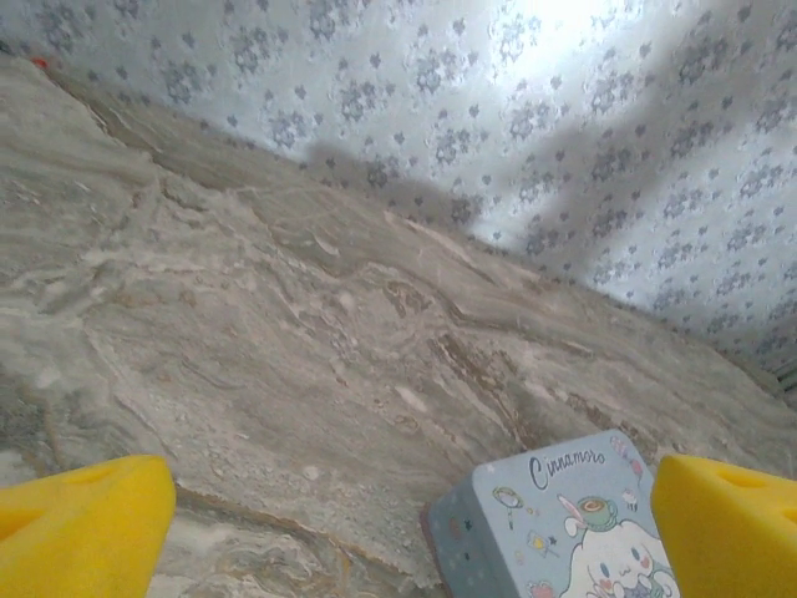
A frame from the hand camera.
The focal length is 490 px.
the tin near (x=546, y=526) lateral position vs fingertips (centimetres; use signs: + is right)	9.1
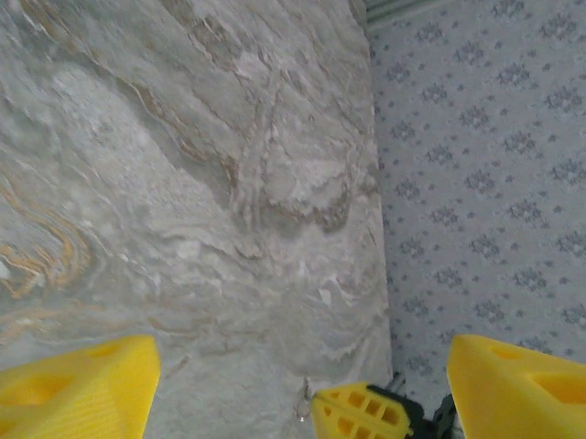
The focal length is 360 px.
the key near (x=303, y=402) lateral position vs fingertips (centimetres; use signs: + is right)	0.9
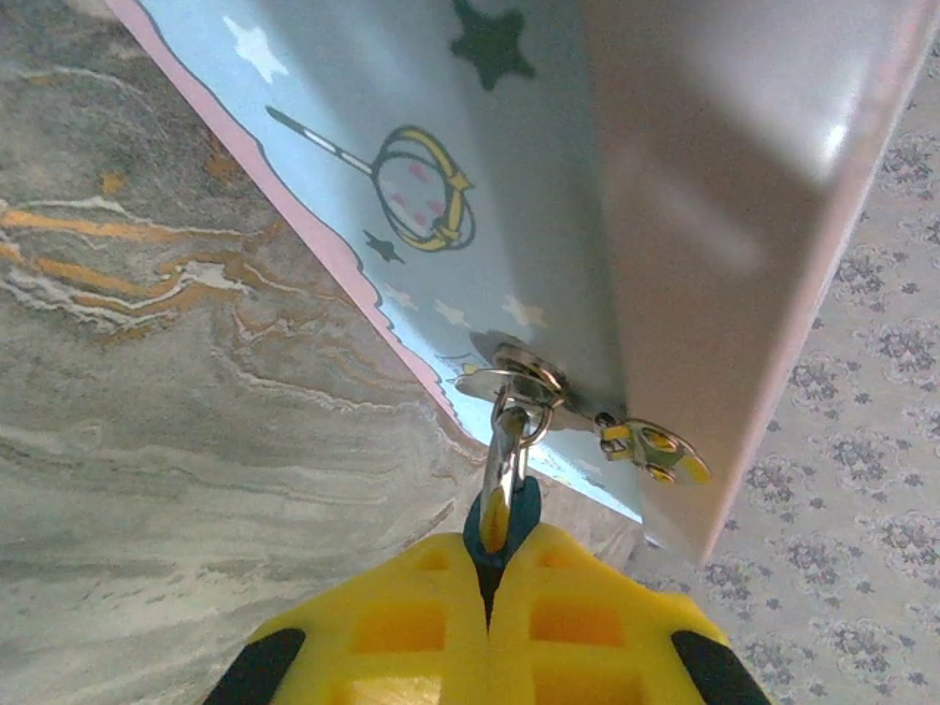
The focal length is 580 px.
the metal hasp near (x=514, y=385) lateral position vs fingertips (centimetres; positive means right)	0.6
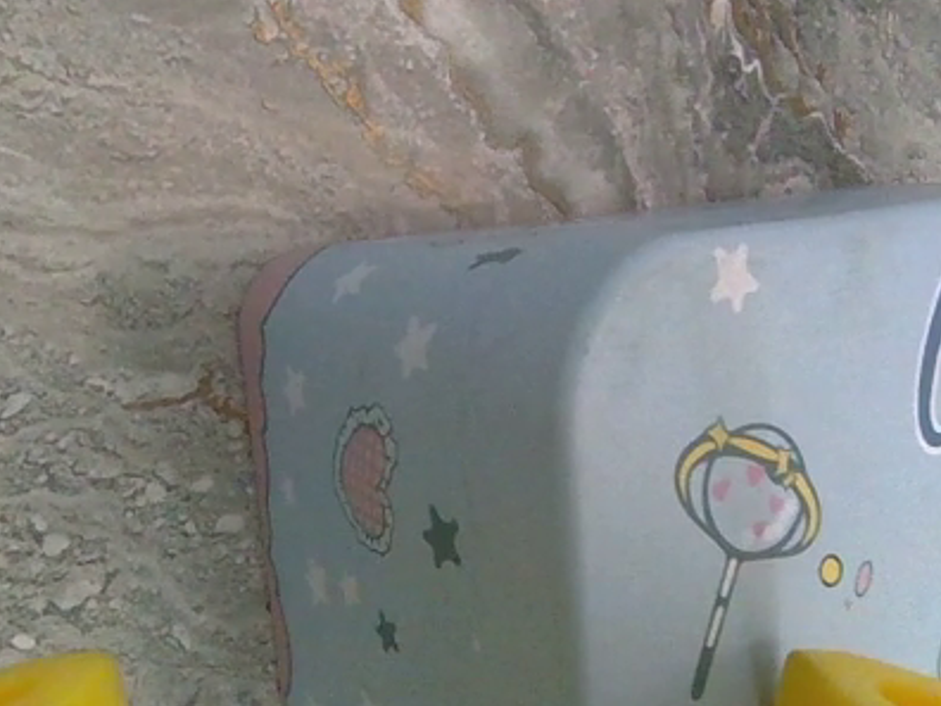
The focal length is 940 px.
the box lid near (x=664, y=566) lateral position vs fingertips (centimetres; count right as positive)	1.9
